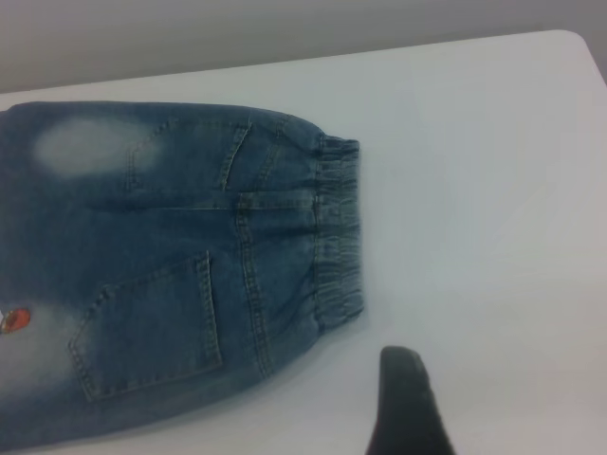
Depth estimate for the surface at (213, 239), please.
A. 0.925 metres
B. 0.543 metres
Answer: B
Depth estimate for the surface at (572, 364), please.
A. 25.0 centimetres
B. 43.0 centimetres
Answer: B
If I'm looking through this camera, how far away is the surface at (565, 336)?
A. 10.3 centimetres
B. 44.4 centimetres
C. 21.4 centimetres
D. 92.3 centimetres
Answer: B
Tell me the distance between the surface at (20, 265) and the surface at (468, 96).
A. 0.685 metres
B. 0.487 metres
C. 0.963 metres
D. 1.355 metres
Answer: B
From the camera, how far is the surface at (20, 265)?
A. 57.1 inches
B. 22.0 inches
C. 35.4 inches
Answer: B
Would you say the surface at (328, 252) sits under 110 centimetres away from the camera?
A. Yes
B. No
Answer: A
